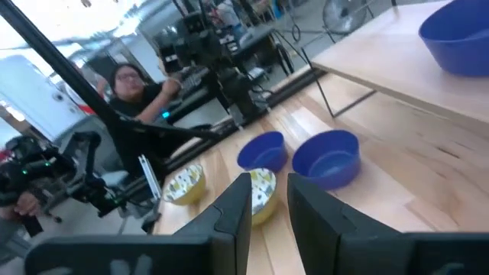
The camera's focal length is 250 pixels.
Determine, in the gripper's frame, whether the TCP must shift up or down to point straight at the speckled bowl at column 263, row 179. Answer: down
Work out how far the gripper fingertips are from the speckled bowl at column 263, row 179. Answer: 37.4 cm
